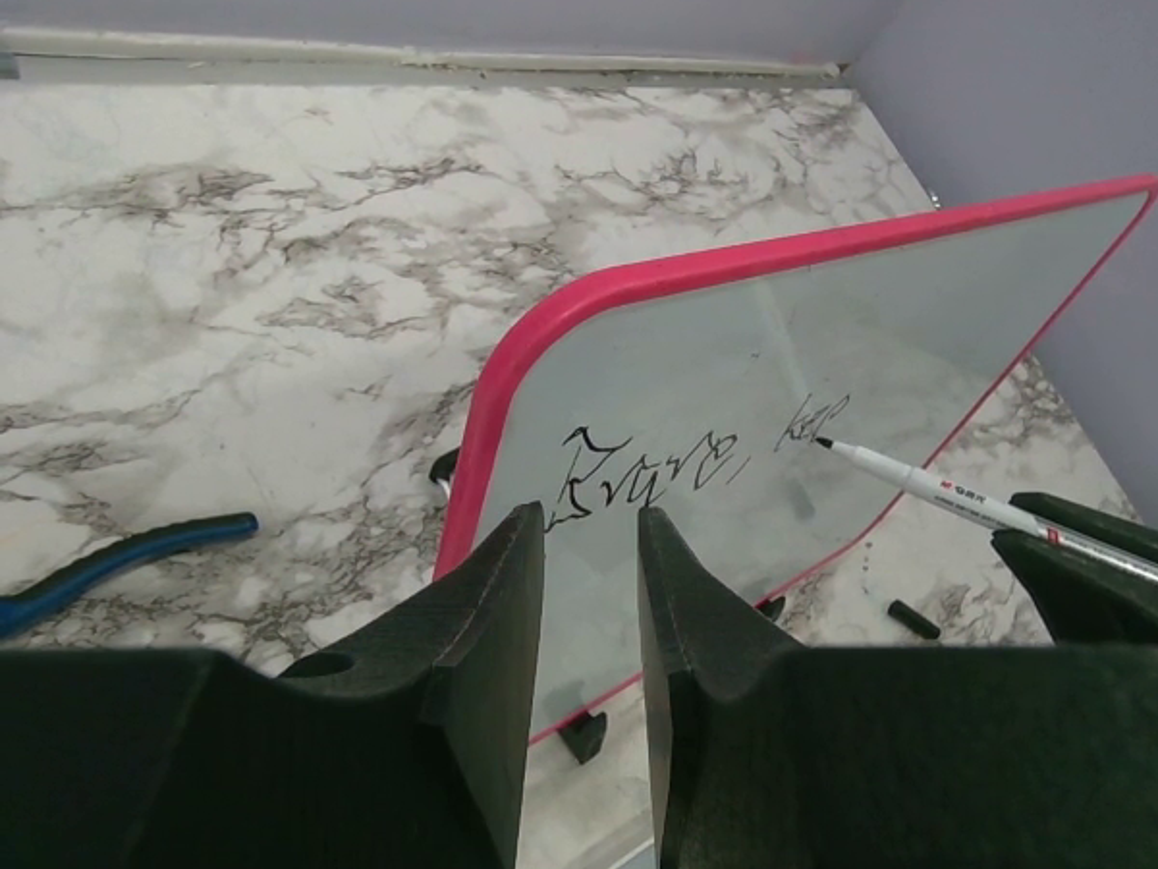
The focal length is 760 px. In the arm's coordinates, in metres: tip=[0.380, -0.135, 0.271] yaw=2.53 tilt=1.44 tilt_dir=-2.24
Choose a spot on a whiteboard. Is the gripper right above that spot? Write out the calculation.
Whiteboard: at (676, 385)
Going straight down, the gripper lands at: (360, 731)
Offset right in the picture ≈ 0.023 m
Offset up in the picture ≈ 0.042 m
Picture right, in the arm's axes = (cos(yaw), sin(yaw)) = (cos(2.53), sin(2.53)) = (-0.819, 0.574)
Picture up, in the arm's axes = (-sin(yaw), cos(yaw)) = (-0.574, -0.819)
Move = offset right × picture right + offset up × picture up = 0.023 × (-0.819, 0.574) + 0.042 × (-0.574, -0.819) = (-0.043, -0.021) m
Target = tip + move = (0.380, -0.135) + (-0.043, -0.021) = (0.337, -0.156) m
Length of the move = √((-0.043)² + (-0.021)²) = 0.048 m
Lined up (within 0.02 m)? 0.048 ≥ 0.02, so no
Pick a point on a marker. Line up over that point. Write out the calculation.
Marker: at (954, 497)
Going straight down, the gripper lands at: (360, 731)
Offset right in the picture ≈ 0.151 m
Offset up in the picture ≈ 0.053 m
Picture right, in the arm's axes = (cos(yaw), sin(yaw)) = (cos(2.53), sin(2.53)) = (-0.819, 0.574)
Picture up, in the arm's axes = (-sin(yaw), cos(yaw)) = (-0.574, -0.819)
Move = offset right × picture right + offset up × picture up = 0.151 × (-0.819, 0.574) + 0.053 × (-0.574, -0.819) = (-0.154, 0.043) m
Target = tip + move = (0.380, -0.135) + (-0.154, 0.043) = (0.226, -0.092) m
Length of the move = √((-0.154)² + 0.043²) = 0.160 m
Lined up before the move (within 0.02 m)? 0.160 ≥ 0.02, so no
